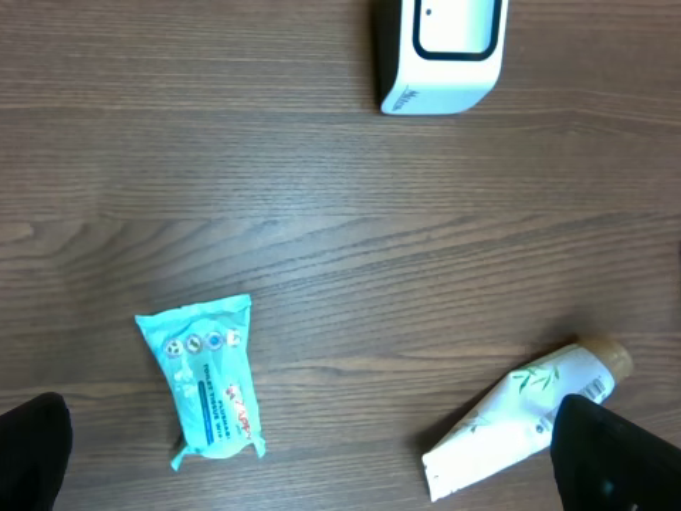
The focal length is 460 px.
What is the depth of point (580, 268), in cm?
44.9
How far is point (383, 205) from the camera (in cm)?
40.8
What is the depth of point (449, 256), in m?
0.420
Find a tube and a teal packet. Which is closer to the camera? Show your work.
Tube: at (502, 432), depth ≈ 39.1 cm
Teal packet: at (196, 334), depth ≈ 35.0 cm
Depths: 35.0 < 39.1
Closer to the camera: teal packet
